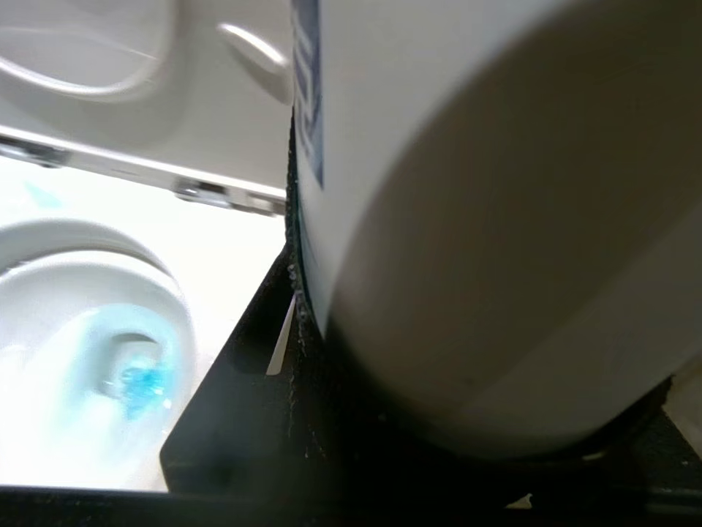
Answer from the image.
Q1. Depth estimate for the surface at x=58, y=411, please.
(A) 0.155 meters
(B) 0.292 meters
(C) 0.548 meters
A1. (C) 0.548 meters

Q2. Depth reading at the surface at x=148, y=383?
(A) 0.343 meters
(B) 0.579 meters
(C) 0.978 meters
A2. (B) 0.579 meters

Q3. Estimate how far the surface at x=148, y=383 lies from the surface at x=172, y=319 in the physical scene.
(A) 0.094 meters
(B) 0.045 meters
A3. (A) 0.094 meters

Q4. Now determine: the surface at x=172, y=319 or the surface at x=194, y=348, which is farther from the camera?
(A) the surface at x=194, y=348
(B) the surface at x=172, y=319
A4. (B) the surface at x=172, y=319

